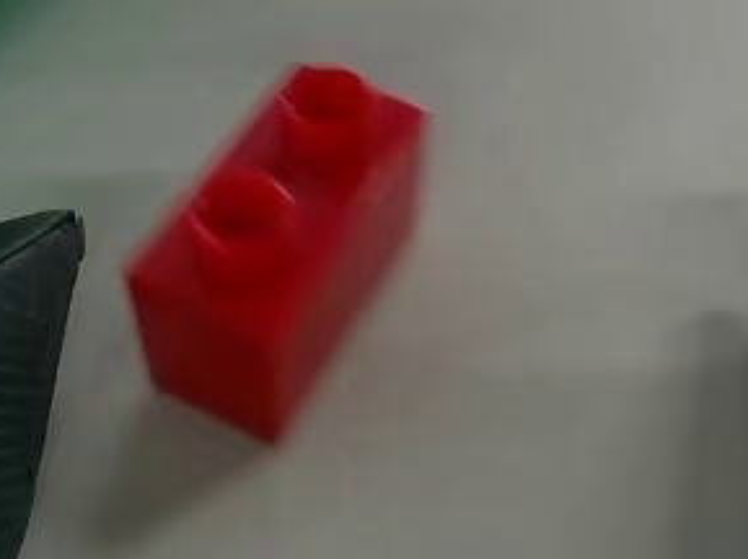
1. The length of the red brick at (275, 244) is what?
Around 4.0 cm
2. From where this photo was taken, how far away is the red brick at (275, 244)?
Around 9.6 cm
